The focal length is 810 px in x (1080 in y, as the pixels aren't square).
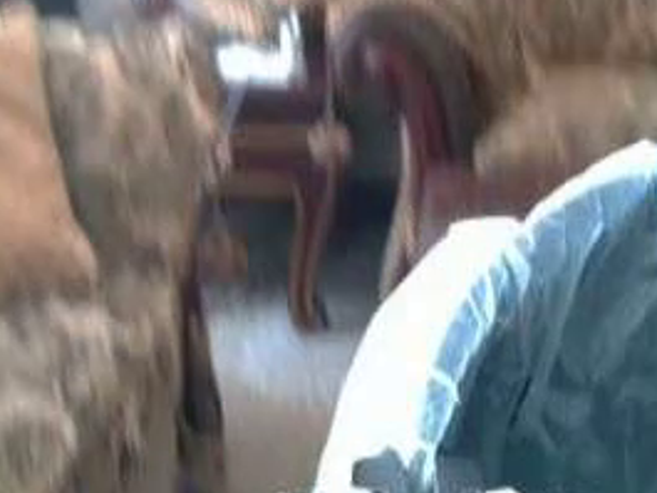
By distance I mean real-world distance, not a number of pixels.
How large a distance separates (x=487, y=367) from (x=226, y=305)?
73.76 inches

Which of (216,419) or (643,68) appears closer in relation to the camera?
(216,419)

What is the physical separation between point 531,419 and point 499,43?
1.635 m

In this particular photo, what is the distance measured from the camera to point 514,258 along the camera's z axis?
8.89 inches

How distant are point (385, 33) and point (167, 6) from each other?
3.367ft

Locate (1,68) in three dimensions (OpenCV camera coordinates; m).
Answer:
(-0.494, -0.205, 1.247)

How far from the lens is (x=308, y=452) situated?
1587 mm

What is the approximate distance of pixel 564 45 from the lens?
213.4cm

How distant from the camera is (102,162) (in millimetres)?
1267

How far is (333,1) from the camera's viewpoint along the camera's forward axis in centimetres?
181.5

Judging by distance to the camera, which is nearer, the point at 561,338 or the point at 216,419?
the point at 561,338

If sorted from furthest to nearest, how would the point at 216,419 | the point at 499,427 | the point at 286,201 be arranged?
the point at 286,201 → the point at 216,419 → the point at 499,427

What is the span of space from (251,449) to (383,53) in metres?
0.671

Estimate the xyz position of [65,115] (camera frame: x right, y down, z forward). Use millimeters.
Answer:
(-409, -156, 1284)

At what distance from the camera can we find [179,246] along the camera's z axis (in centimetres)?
125.3

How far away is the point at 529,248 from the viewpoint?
228 mm

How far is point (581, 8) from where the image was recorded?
211.9 cm

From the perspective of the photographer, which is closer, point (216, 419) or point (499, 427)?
point (499, 427)

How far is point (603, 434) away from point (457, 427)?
0.065 metres

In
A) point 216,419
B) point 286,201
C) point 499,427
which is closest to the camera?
point 499,427

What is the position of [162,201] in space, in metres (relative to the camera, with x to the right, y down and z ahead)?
(-0.253, -0.054, 1.255)

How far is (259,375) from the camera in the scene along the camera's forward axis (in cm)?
183.5

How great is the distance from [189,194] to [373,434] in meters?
1.074
